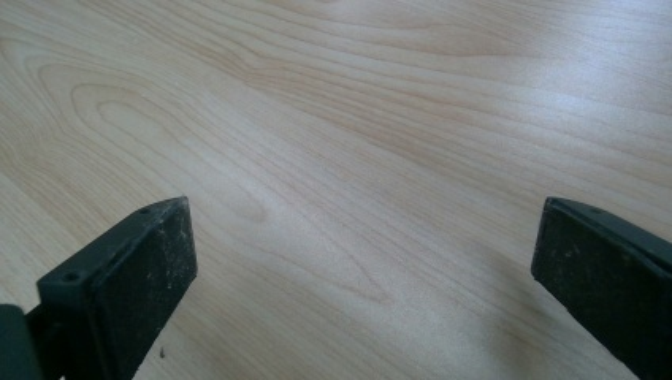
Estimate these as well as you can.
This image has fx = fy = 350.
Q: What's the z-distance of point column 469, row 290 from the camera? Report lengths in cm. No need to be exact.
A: 10 cm.
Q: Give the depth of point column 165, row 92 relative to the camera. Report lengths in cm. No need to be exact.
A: 16 cm.
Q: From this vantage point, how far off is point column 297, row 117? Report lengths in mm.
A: 145 mm.
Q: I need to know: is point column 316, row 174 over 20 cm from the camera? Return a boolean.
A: False
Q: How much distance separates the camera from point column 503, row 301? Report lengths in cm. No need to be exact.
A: 10 cm.
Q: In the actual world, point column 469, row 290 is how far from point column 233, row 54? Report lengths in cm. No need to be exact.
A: 15 cm.
